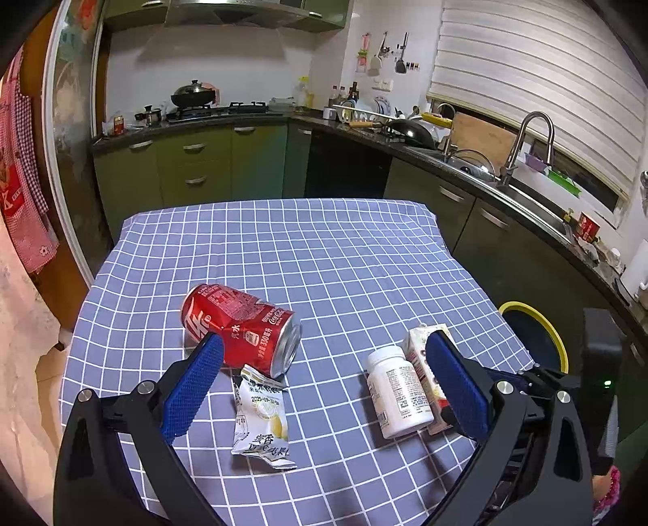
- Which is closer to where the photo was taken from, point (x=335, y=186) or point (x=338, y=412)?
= point (x=338, y=412)
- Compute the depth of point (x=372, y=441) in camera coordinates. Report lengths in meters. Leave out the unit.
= 0.184
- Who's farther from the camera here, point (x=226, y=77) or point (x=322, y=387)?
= point (x=226, y=77)
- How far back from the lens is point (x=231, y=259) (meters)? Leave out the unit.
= 0.353
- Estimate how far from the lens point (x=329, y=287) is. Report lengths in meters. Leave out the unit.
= 0.338
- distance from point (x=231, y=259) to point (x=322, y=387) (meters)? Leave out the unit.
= 0.226
